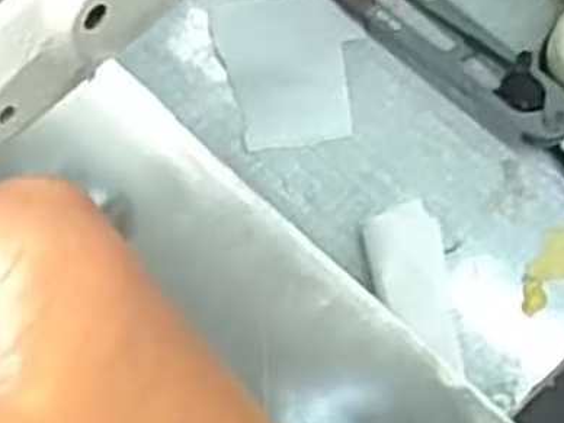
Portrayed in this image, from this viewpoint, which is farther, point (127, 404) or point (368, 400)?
point (368, 400)

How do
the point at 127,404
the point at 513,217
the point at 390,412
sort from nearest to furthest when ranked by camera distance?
1. the point at 127,404
2. the point at 390,412
3. the point at 513,217

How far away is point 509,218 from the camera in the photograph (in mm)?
347

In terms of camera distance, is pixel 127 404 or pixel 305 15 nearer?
pixel 127 404

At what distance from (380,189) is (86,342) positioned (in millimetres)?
191

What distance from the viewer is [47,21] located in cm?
20.7

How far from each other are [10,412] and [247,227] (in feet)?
0.534

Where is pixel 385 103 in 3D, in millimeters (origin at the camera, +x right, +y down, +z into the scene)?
(32, -33, 359)

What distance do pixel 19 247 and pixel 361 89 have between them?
19.9cm

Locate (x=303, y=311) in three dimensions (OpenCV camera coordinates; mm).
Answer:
(6, 27, 317)

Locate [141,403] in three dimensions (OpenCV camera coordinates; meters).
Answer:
(-0.021, 0.028, 0.170)

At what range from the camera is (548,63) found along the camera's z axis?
357 mm

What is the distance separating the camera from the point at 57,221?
182 mm

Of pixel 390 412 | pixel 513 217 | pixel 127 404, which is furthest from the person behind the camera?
pixel 513 217

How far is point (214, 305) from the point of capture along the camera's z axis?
1.037 feet

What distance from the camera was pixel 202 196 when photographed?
1.062ft

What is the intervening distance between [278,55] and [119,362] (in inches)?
8.10

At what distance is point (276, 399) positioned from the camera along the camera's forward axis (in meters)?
0.311

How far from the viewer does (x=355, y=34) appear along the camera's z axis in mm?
365

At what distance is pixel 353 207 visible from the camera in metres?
0.350

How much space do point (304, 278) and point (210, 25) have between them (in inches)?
3.69

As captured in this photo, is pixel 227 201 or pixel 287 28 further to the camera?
pixel 287 28

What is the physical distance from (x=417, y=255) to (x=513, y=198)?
3.8cm
